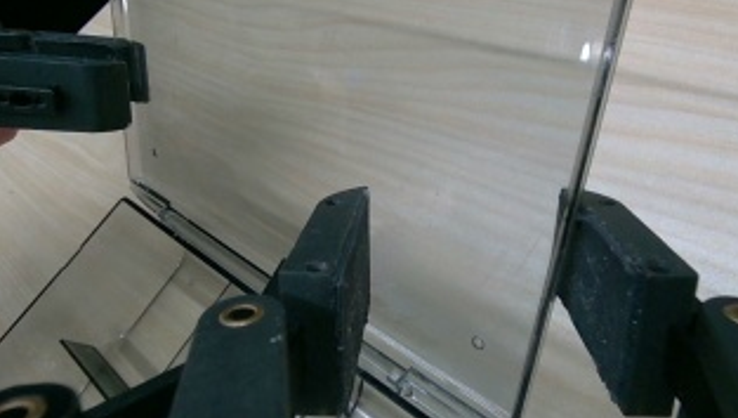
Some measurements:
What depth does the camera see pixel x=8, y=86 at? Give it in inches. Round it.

That's 7 in.

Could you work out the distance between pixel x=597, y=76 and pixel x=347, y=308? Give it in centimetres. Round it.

Roughly 17 cm.

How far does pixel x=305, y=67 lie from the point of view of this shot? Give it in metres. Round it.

The depth is 0.29 m.

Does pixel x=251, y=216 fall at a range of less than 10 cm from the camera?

Nope

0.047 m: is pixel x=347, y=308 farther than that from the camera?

Yep

